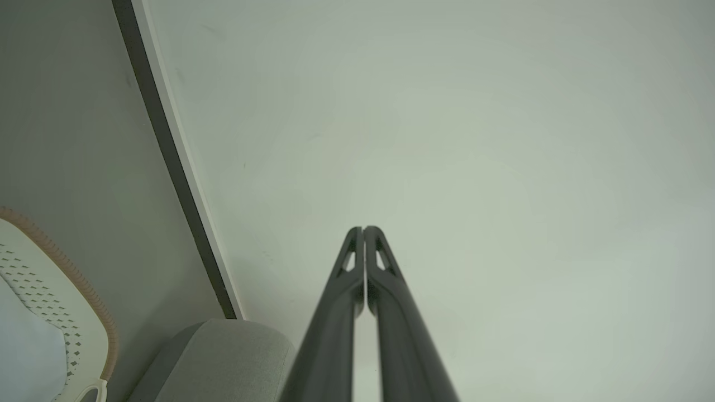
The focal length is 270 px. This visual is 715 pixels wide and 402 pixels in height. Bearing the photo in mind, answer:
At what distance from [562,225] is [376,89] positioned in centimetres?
60.5

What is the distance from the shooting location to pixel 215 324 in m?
0.663

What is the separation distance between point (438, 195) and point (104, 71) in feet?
2.480

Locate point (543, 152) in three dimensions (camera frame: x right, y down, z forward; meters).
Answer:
(0.430, -0.138, 0.623)

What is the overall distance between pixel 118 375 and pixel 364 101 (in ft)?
2.518

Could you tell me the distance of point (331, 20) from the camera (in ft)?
1.665

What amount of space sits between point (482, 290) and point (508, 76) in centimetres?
61.0

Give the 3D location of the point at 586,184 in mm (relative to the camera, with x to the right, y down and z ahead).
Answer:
(563, -68, 655)

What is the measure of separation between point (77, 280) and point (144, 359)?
409mm

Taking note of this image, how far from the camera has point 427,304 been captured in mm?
893

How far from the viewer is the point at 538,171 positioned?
646mm

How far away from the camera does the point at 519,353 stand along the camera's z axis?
102.1cm

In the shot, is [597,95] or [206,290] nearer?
[597,95]

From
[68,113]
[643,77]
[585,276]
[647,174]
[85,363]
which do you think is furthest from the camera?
[585,276]

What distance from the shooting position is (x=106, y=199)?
0.520 metres

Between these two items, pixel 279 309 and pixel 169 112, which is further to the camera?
pixel 279 309

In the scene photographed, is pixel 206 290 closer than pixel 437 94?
No

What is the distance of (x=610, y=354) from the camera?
101.1 cm

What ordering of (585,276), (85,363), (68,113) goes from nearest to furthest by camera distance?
(85,363) < (68,113) < (585,276)

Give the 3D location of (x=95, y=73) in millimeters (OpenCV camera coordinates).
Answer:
(-490, -259, 483)

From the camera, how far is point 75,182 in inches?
18.00

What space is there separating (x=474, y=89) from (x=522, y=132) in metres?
0.152

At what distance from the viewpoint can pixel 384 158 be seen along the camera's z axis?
0.647 m
